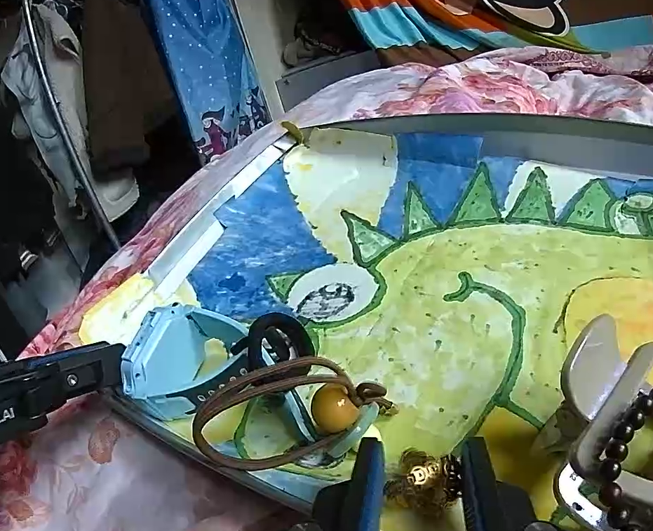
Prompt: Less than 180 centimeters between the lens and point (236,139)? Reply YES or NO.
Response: YES

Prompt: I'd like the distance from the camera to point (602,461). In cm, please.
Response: 7.9 centimeters

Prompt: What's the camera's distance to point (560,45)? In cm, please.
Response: 106.9 centimeters

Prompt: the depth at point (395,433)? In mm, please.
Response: 152 millimeters

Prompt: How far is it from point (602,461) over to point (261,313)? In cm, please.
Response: 19.3 centimeters

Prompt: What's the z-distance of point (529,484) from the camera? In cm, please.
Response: 11.6 centimeters

